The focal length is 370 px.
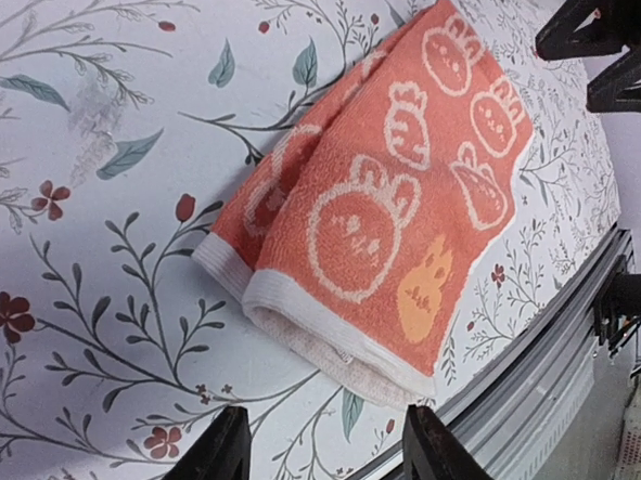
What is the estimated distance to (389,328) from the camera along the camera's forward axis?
0.16m

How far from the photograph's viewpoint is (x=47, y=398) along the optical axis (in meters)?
0.10

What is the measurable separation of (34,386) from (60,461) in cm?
3.2

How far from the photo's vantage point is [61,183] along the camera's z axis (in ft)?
0.37

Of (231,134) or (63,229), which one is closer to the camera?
(63,229)

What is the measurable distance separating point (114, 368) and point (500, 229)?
219mm

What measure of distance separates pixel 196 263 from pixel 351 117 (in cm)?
9.7

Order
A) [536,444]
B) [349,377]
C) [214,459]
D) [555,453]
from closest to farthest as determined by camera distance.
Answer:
1. [214,459]
2. [349,377]
3. [536,444]
4. [555,453]

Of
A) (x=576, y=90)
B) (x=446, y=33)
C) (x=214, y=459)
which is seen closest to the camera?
(x=214, y=459)

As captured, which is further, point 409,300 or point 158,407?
point 409,300

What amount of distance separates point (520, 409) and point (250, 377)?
0.812ft

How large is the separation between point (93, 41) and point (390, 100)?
0.15 m

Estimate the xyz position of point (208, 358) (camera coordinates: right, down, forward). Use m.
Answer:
(-0.045, 0.048, 0.140)

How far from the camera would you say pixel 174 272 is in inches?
5.34

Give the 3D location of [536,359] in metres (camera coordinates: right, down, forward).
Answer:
(0.197, 0.110, 0.288)

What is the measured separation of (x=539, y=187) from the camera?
30.2 cm

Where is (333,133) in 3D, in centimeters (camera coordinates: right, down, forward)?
(0.6, -4.8, 16.3)

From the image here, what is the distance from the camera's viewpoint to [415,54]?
0.20 metres

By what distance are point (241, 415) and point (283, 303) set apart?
41 millimetres

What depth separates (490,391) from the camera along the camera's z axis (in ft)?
0.83

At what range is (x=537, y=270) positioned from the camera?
286mm

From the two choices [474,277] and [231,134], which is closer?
[231,134]

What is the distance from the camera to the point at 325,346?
154 mm
